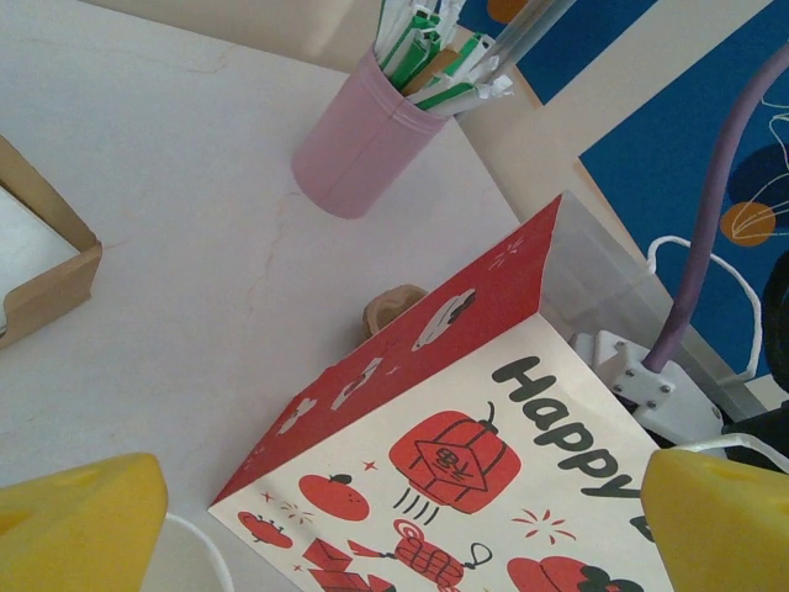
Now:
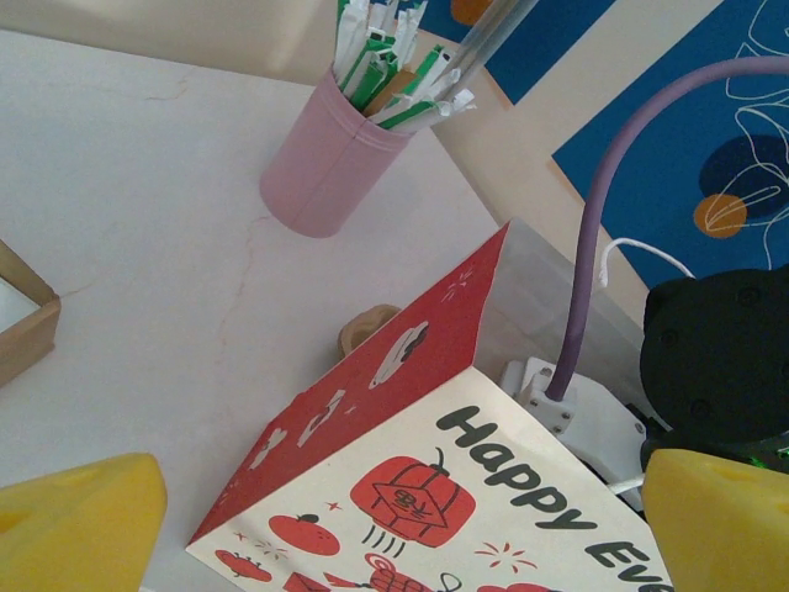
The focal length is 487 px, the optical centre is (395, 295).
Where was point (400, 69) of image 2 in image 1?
[442, 49]
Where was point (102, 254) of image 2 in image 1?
[139, 214]
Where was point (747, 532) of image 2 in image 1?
on the gripper
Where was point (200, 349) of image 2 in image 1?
[228, 313]
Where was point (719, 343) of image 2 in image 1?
moved
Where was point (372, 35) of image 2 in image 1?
[418, 12]
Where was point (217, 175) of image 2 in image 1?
[251, 149]
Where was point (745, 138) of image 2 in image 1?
[778, 147]
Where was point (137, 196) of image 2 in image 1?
[174, 162]
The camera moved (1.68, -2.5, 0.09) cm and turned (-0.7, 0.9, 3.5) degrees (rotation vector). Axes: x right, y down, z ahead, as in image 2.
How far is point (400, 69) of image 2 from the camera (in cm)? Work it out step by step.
Same point in image 1: (442, 49)
Lens distortion: small
With the camera's turn undone = (442, 49) rotated by (0.7, -0.9, -3.5) degrees = (419, 40)
Shift in y = 40 − 69 = -29 px
Pixels from centre = 40 − 295 = -255 px
Depth = (focal length × move down − pixels from centre × move ahead) ÷ shift = (487 × (-2.5) − (-255) × 0.09) ÷ (-29) = (-1217.5 − (-22.95)) ÷ (-29) = -1194.55 ÷ (-29) = 41.2 cm
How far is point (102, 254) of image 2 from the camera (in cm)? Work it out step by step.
Same point in image 1: (139, 214)
Lens distortion: small
With the camera's turn undone = (139, 214) rotated by (0.7, -0.9, -3.5) degrees = (124, 223)
Shift in y = 223 − 254 = -31 px
Pixels from centre = 223 − 295 = -72 px
Depth = (focal length × move down − pixels from centre × move ahead) ÷ shift = (487 × (-2.5) − (-72) × 0.09) ÷ (-31) = (-1217.5 − (-6.48)) ÷ (-31) = -1211.02 ÷ (-31) = 39.1 cm
